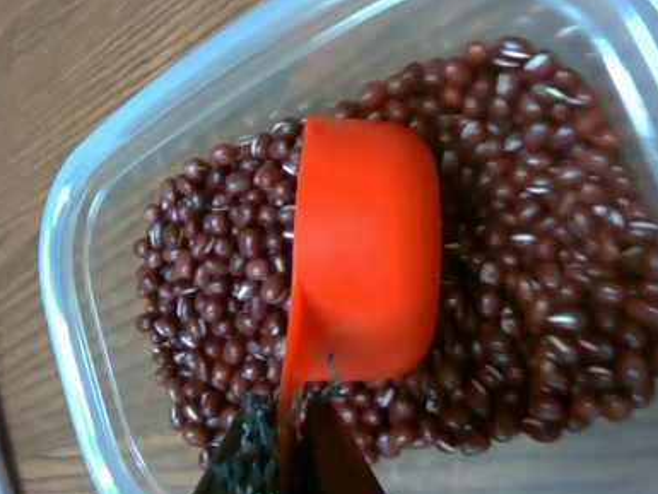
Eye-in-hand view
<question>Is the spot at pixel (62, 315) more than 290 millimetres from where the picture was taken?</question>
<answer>No.</answer>
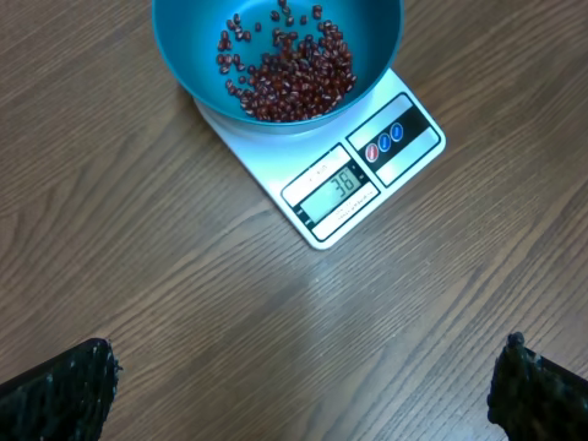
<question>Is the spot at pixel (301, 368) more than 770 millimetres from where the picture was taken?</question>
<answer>No.</answer>
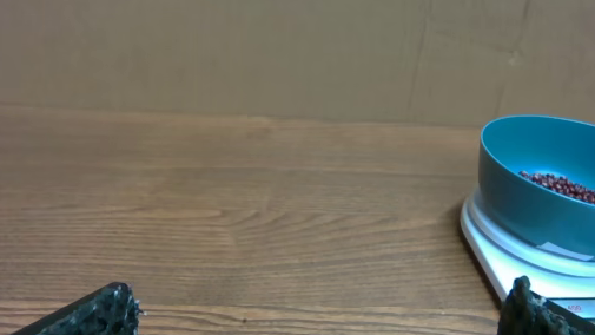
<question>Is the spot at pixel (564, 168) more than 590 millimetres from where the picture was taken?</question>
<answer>No.</answer>
